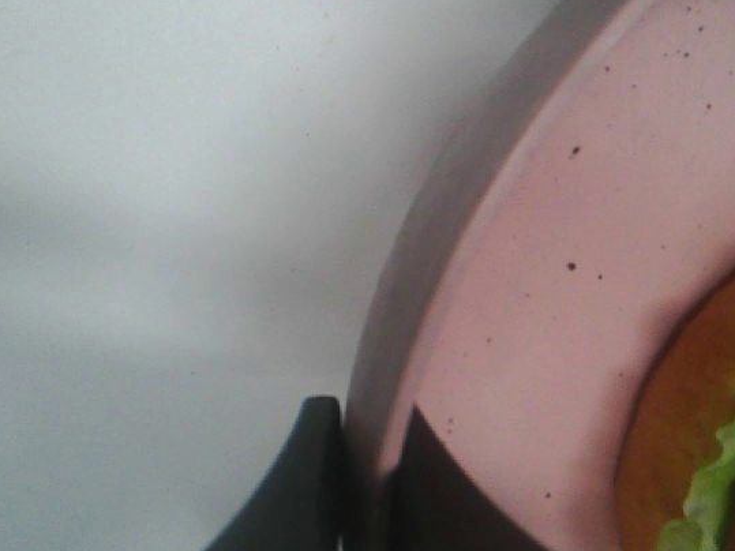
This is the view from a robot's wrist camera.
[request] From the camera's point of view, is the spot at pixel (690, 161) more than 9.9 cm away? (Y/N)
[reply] Y
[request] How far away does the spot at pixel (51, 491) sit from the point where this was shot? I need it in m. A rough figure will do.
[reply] about 0.18 m
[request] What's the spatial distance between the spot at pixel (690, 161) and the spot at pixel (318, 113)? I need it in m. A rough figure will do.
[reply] about 0.09 m
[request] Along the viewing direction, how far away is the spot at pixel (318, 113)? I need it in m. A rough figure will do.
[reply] about 0.18 m
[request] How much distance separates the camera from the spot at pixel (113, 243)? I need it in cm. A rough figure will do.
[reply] about 16 cm
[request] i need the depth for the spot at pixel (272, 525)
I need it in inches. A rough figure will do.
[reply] about 3 in
